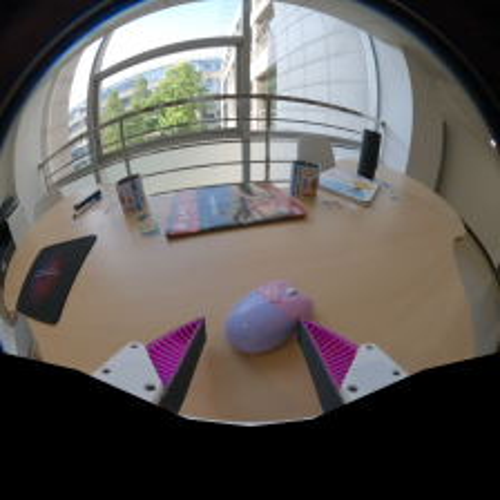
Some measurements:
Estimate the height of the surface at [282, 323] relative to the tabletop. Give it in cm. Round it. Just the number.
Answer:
4
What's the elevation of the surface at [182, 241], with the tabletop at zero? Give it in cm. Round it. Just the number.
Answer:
0
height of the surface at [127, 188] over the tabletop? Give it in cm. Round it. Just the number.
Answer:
7
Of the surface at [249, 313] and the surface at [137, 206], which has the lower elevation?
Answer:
surface at [137, 206]
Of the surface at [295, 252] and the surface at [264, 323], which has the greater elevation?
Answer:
surface at [264, 323]
